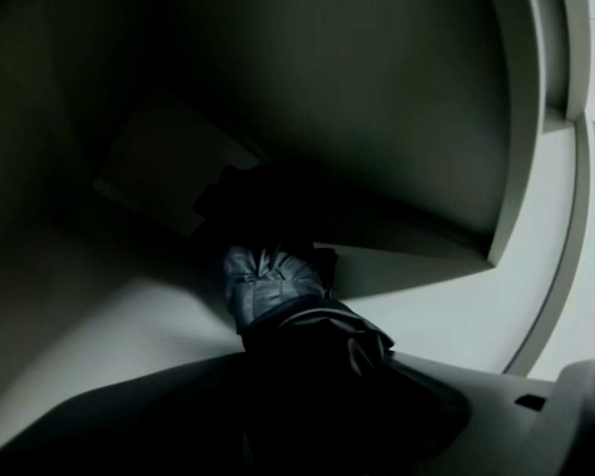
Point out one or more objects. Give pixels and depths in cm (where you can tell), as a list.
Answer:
- folded umbrella (284, 323)
- pale compartment floor (447, 313): 12.0 cm

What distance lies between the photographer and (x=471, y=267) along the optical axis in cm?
12.0

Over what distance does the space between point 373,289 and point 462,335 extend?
0.089 meters

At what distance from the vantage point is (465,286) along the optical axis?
0.389 ft

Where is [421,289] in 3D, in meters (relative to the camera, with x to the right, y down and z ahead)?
(0.108, 0.043, 0.140)

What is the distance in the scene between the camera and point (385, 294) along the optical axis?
159 mm

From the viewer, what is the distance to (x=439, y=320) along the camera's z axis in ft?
0.401

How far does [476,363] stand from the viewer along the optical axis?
0.286 feet

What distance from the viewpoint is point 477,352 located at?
91 mm

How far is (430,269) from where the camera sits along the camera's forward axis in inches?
5.60

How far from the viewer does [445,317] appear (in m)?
0.120

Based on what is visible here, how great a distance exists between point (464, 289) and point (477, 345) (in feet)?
0.152

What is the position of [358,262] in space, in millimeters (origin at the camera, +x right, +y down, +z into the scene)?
(65, 25, 191)
